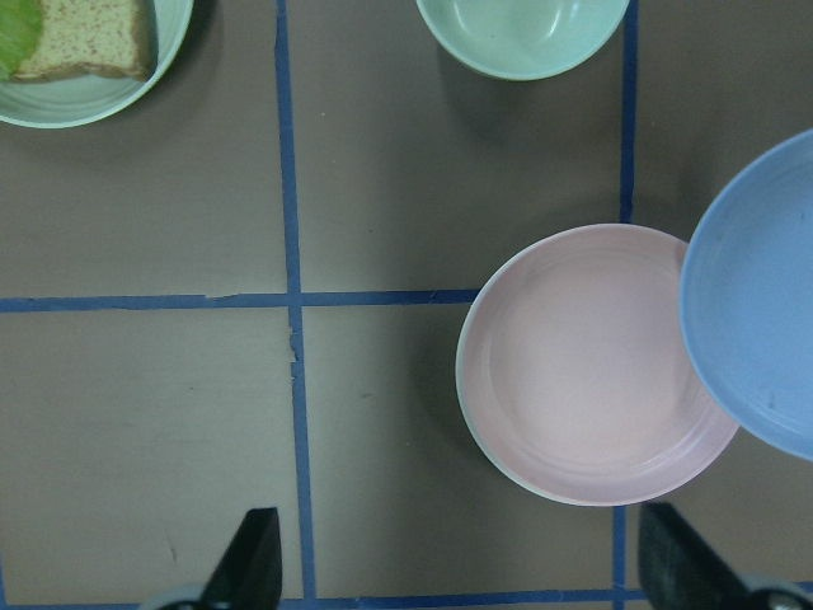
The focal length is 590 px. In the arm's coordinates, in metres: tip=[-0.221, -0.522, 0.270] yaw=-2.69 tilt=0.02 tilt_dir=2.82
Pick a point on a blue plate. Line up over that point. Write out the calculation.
Blue plate: pixel (746, 280)
Going straight down, the gripper lands at: (422, 340)
Offset right in the image ≈ 0.209 m
Offset up in the image ≈ 0.045 m
Image right, in the arm's axes = (cos(yaw), sin(yaw)) = (cos(-2.69), sin(-2.69)) = (-0.900, -0.436)
Image up, in the arm's axes = (-sin(yaw), cos(yaw)) = (0.436, -0.900)
Move = offset right × image right + offset up × image up = 0.209 × (-0.900, -0.436) + 0.045 × (0.436, -0.900) = (-0.168, -0.132) m
Goal = tip + move = (-0.221, -0.522) + (-0.168, -0.132) = (-0.389, -0.654) m
Distance to move = √((-0.168)² + (-0.132)²) = 0.214 m
Lined up to begin with (within 0.02 m)? 0.214 ≥ 0.02, so no
